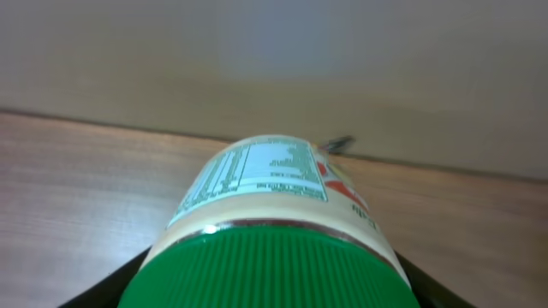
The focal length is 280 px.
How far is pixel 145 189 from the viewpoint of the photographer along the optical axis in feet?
1.220

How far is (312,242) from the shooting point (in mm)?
59

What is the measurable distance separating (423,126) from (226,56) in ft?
0.680

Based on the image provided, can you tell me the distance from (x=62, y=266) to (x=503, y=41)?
0.484 m

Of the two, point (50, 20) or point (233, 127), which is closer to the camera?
point (50, 20)

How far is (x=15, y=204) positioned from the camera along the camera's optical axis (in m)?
0.376

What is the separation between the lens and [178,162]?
387 millimetres

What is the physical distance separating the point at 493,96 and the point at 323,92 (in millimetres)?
141

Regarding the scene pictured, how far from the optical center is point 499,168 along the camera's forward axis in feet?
1.061

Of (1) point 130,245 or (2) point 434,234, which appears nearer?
(2) point 434,234

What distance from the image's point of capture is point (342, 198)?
7.8 centimetres

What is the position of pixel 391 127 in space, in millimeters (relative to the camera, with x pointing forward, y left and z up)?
(294, -128, 28)

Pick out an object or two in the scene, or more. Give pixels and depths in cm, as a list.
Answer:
- ribbed green screw lid (270, 269): 5.3 cm

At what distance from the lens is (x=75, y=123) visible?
0.433 m

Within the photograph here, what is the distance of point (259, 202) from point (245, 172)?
0.054 ft

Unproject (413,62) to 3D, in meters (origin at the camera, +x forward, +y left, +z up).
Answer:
(0.214, -0.110, 0.071)

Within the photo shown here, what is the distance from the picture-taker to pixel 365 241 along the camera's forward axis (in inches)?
2.60

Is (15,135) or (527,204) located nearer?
(527,204)
